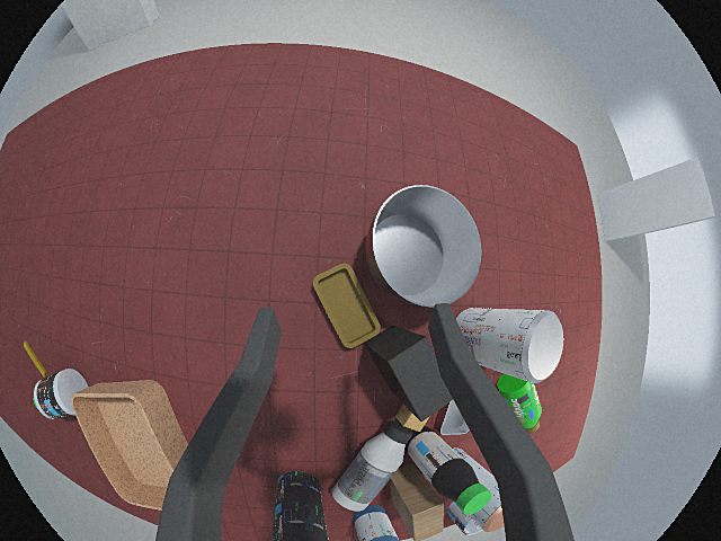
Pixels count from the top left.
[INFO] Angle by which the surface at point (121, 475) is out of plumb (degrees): 0
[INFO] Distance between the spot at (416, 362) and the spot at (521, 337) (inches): 3.6
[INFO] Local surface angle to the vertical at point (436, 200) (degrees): 4
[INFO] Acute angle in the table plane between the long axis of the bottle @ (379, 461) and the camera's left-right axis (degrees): 60
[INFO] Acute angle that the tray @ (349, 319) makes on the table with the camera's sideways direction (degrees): 63
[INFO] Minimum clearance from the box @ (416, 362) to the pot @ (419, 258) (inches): 1.0
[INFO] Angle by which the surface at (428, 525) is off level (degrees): 0
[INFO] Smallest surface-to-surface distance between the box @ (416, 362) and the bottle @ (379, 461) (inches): 1.2
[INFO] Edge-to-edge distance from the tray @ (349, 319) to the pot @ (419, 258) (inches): 0.6
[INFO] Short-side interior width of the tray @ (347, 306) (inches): 1.3
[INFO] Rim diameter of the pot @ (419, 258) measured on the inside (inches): 4.4
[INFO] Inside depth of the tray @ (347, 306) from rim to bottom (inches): 0.3
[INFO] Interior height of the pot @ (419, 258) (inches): 2.3
